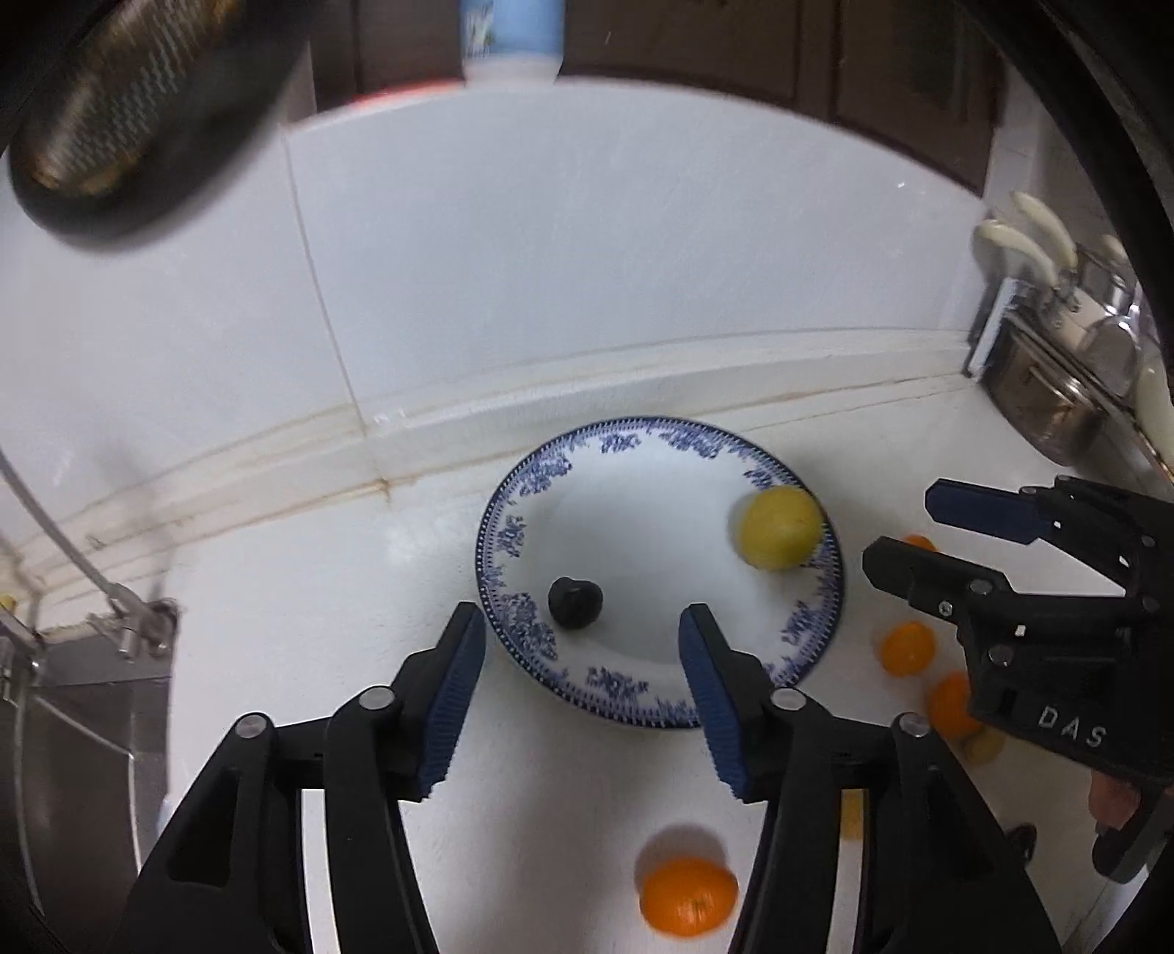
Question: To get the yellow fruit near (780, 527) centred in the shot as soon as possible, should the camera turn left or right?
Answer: right

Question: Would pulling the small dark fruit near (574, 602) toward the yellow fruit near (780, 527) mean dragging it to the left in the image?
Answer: no

